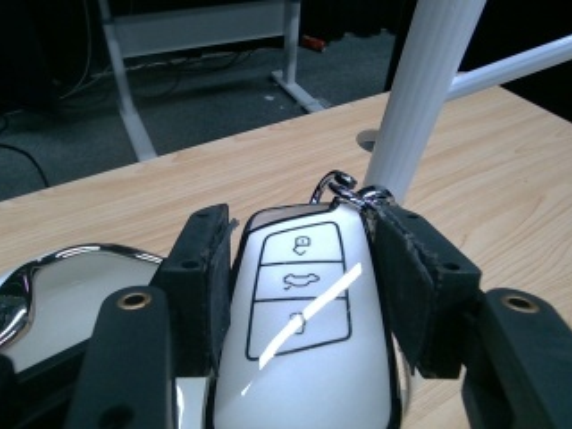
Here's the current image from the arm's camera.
Prompt: distance between point <544, 365> and the white car key fob at <301, 313>? Report lengths in inches.
Response: 1.8 inches.

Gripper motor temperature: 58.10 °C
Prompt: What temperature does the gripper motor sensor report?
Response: 58.10 °C

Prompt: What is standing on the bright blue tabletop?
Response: The tabletop is light wood-coloured, not blue; a pale post stands on it.

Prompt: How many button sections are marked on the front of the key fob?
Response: Three

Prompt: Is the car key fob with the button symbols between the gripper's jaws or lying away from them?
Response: It is between the gripper's jaws.

